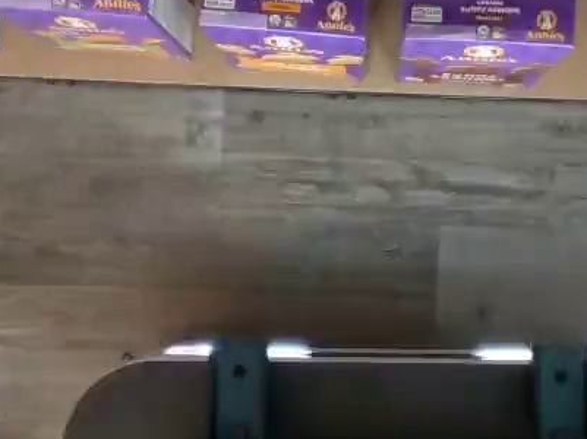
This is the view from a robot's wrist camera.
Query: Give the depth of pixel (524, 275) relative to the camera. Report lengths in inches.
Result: The depth is 38.6 inches.
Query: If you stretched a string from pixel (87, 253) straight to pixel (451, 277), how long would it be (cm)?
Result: It's about 41.5 centimetres.
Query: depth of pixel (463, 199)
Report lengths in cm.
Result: 98.6 centimetres from the camera.
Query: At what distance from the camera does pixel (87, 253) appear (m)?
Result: Maybe 1.018 metres.
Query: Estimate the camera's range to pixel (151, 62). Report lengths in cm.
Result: Roughly 94.0 centimetres from the viewpoint.
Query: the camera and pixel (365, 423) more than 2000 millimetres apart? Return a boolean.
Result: false
